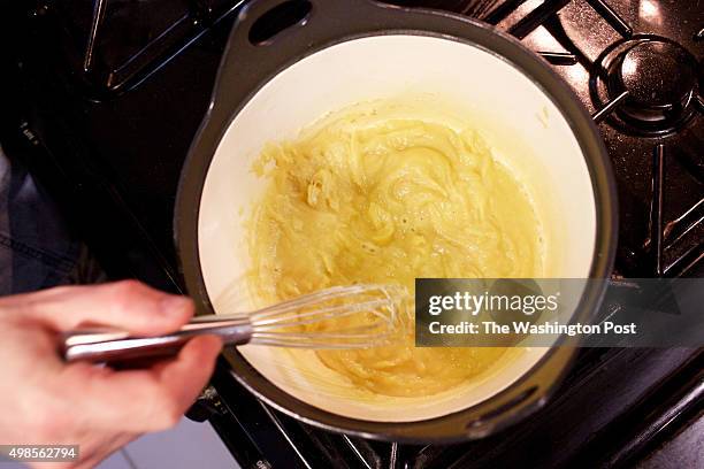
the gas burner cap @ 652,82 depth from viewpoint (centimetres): 76.2
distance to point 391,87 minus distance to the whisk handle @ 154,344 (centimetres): 17.5
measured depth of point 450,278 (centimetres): 74.7
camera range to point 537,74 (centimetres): 66.7
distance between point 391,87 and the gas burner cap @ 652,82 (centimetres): 19.8
